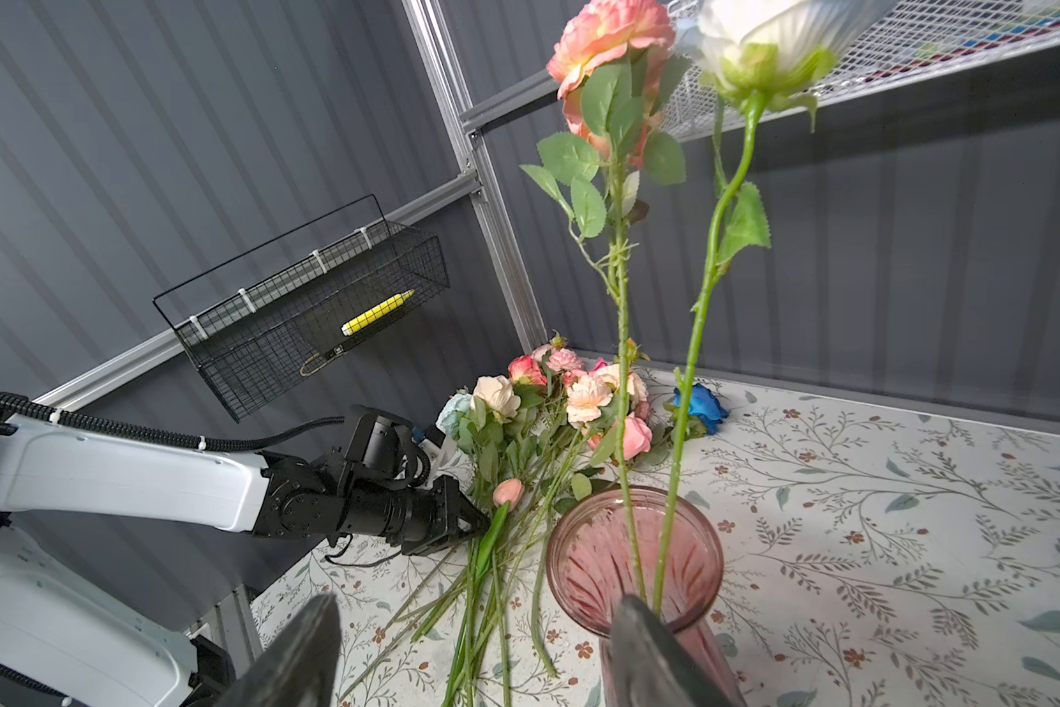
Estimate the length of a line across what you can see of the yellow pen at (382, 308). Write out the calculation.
Actual size ≈ 12.2 cm
Edge pixels: (342, 332), (414, 290)
Size in the image = sqrt((414 - 342)^2 + (332 - 290)^2) = 83 px
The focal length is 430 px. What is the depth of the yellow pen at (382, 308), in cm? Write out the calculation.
Distance = focal length * actual size / size in the image = 430 * 12.2 / 83 = 63.2 cm
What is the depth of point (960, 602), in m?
0.345
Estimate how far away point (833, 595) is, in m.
0.381
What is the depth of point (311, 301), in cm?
70.5
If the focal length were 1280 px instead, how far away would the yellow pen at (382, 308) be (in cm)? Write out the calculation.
Distance = focal length * actual size / size in the image = 1280 * 12.2 / 83 = 188.1 cm
